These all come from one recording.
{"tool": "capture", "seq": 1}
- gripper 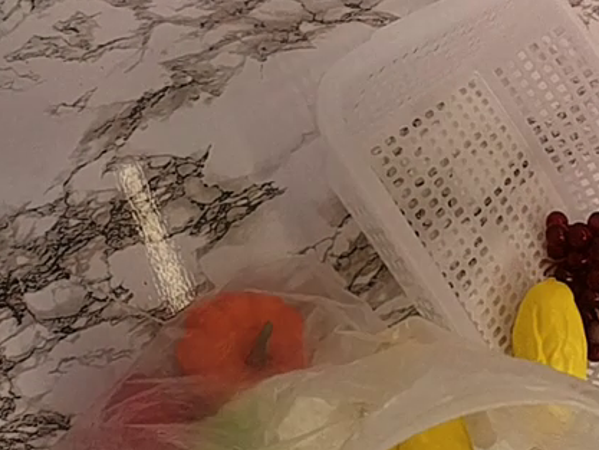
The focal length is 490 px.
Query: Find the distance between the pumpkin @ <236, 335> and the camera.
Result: 9.8 inches.
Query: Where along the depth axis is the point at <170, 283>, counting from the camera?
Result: 11.6 inches.
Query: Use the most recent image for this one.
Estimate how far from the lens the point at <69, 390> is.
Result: 10.3 inches.
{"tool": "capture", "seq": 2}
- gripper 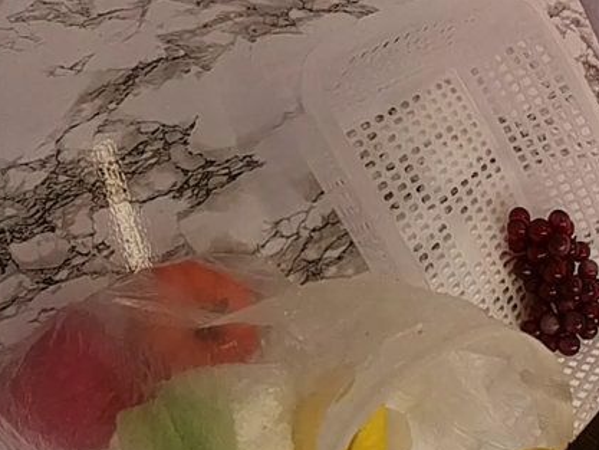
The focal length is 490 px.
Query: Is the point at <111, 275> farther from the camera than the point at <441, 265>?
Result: No.
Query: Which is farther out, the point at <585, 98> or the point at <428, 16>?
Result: The point at <428, 16>.
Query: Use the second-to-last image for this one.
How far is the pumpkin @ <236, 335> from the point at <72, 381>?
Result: 4.4 inches.
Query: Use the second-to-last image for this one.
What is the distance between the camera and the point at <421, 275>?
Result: 9.1 inches.
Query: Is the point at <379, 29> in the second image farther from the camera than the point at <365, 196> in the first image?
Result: Yes.
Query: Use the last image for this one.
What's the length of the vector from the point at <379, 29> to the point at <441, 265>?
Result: 8.2 inches.
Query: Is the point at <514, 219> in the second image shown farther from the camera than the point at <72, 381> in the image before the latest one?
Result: Yes.
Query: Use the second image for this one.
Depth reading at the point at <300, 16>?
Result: 14.9 inches.
